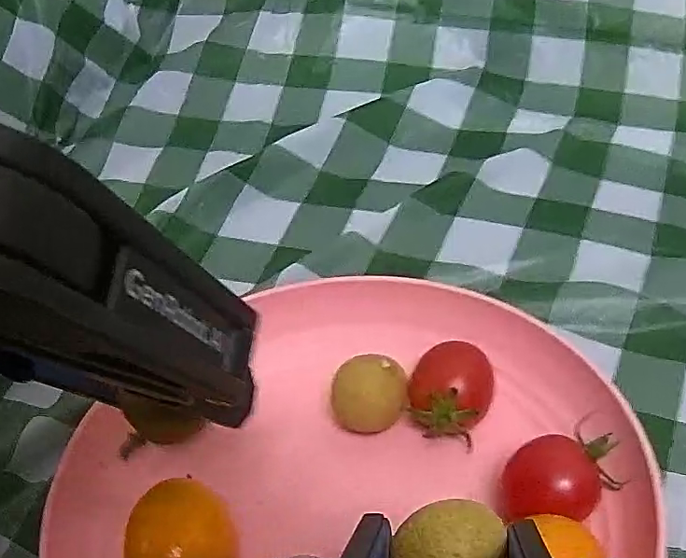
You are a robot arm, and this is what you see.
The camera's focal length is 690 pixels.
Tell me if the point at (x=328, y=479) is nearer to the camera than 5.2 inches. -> nope
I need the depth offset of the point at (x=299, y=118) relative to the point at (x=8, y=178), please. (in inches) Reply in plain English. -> My estimate is 13.3 inches.
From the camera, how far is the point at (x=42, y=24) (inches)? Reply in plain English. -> Close to 14.7 inches.
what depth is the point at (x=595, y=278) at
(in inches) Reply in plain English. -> 11.4 inches, roughly.
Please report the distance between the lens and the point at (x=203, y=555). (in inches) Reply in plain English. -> Somewhere near 7.4 inches.
